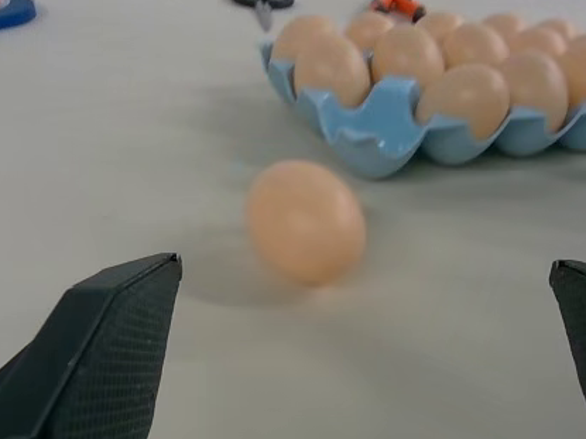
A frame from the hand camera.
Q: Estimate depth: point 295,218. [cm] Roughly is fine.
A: 18 cm
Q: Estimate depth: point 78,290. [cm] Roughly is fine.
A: 8 cm
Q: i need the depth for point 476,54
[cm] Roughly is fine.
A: 31 cm
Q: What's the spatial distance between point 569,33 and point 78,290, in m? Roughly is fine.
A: 0.37 m
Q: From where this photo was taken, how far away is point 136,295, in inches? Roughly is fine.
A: 3 in
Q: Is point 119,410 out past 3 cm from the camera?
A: yes
